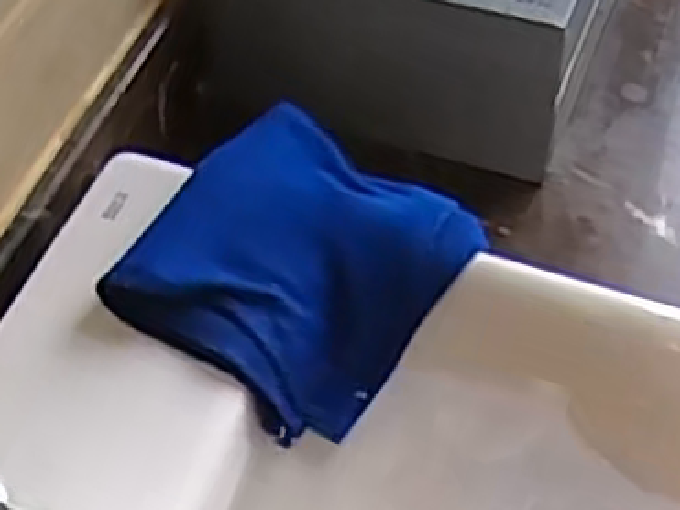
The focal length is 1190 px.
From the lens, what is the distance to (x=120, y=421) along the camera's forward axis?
0.53m

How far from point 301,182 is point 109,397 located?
0.13 meters

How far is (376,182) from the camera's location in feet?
1.89

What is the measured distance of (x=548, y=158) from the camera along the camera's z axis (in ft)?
2.38

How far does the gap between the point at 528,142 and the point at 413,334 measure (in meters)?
0.23

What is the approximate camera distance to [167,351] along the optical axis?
1.749 ft

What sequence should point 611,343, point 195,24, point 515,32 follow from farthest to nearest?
point 195,24 → point 515,32 → point 611,343

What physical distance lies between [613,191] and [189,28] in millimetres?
284

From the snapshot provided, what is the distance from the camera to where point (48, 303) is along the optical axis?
1.771 ft

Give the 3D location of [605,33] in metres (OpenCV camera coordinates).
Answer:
(0.182, -0.151, 0.807)

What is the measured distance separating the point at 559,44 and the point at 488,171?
121mm

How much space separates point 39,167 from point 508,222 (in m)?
0.28

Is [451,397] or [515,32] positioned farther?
[515,32]

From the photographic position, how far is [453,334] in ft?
1.77

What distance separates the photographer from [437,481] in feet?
1.74

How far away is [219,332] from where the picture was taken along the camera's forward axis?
0.52 metres

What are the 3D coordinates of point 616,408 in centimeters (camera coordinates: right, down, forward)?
(12.0, 6.6, 52.4)

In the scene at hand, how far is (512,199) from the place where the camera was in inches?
28.90

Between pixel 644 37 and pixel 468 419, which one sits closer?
pixel 468 419

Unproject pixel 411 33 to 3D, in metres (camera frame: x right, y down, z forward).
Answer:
(0.042, -0.128, 0.683)

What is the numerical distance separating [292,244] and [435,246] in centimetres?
6.6

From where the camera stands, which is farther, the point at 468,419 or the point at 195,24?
the point at 195,24

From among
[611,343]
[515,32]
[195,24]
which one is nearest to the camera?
[611,343]
